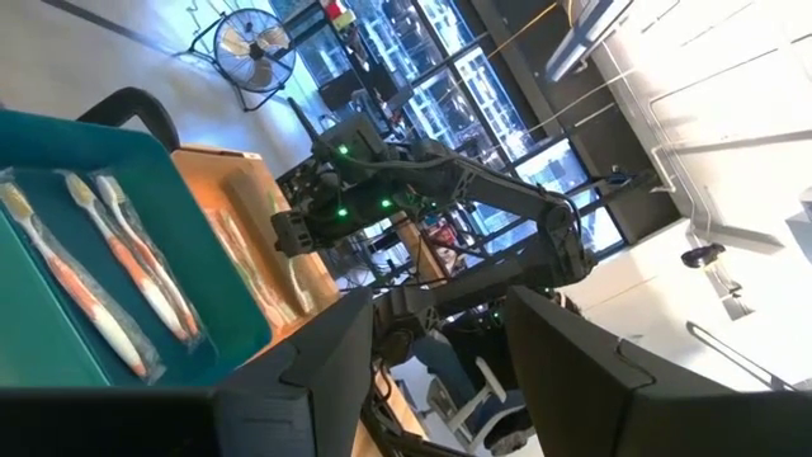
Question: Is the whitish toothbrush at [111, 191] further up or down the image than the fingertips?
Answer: The whitish toothbrush at [111, 191] is further up in the image.

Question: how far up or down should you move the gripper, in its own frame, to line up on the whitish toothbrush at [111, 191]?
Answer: Move the gripper 4.5 centimetres down.

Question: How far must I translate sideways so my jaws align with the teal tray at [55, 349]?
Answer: From here, 23.3 centimetres left.

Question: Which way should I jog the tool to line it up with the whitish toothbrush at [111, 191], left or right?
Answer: Left, as far as I can tell.

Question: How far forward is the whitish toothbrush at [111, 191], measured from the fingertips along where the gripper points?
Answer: Approximately 30.1 centimetres.

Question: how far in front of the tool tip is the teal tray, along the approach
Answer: Around 11.8 centimetres to go.

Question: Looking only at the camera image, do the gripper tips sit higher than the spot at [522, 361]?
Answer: Yes.

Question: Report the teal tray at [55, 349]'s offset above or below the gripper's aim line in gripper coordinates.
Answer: Shift 10.1 centimetres down.

